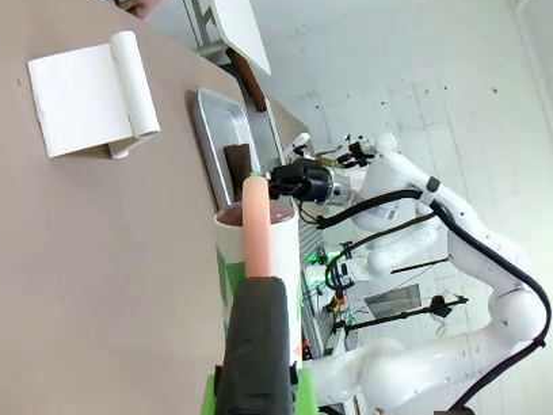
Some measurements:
1. Estimate the distance from the camera to point (492, 191).
Options: 3.96 meters | 6.92 meters | 2.27 meters | 1.30 meters
3.96 meters
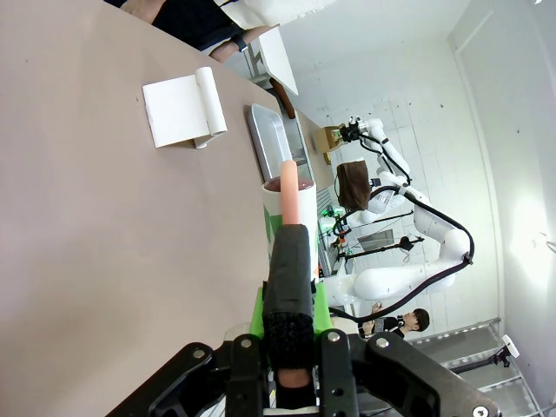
2. Estimate the distance from the camera to point (118, 261).
Options: 0.33 meters | 0.56 meters
0.33 meters
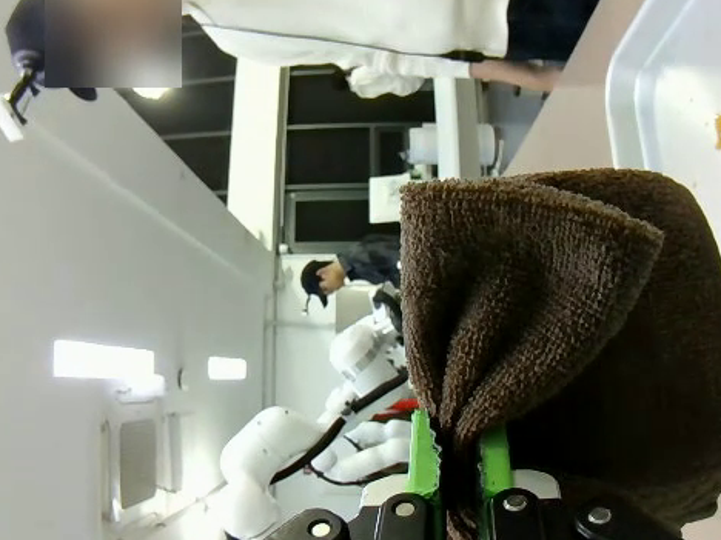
3. Estimate the distance from the camera to the brown cloth at pixel (558, 311).
Options: 0.22 meters | 0.11 meters
0.11 meters
